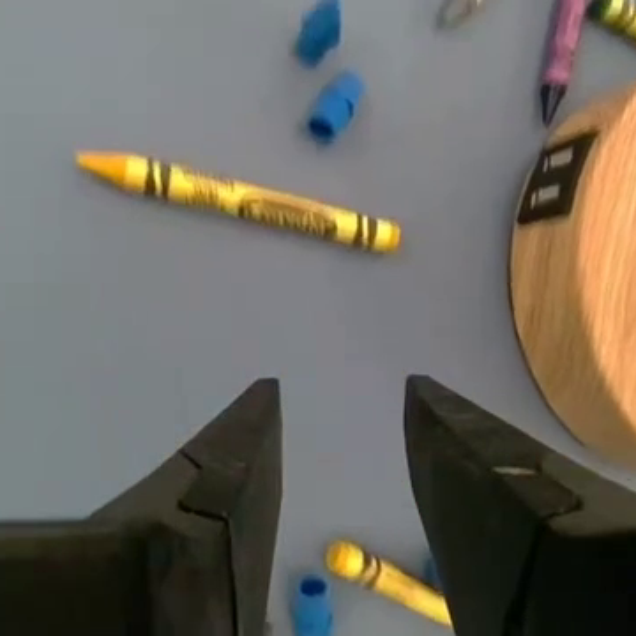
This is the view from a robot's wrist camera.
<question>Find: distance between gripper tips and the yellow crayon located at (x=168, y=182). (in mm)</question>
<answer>82 mm in a straight line.</answer>
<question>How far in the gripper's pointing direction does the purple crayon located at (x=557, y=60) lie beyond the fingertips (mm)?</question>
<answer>Approx. 110 mm.</answer>
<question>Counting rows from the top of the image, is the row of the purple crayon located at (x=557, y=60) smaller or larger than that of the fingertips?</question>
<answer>The row number is smaller for the purple crayon located at (x=557, y=60).</answer>
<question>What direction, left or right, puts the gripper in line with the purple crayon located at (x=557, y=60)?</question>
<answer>Right, no doubt.</answer>
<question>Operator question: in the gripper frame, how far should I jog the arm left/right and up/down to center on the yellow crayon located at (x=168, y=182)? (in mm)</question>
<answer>Shift 42 mm left and 34 mm up.</answer>
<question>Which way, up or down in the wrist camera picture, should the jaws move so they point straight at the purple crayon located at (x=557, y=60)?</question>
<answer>Move up in the image.</answer>
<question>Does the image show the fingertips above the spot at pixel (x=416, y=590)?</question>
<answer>Yes.</answer>
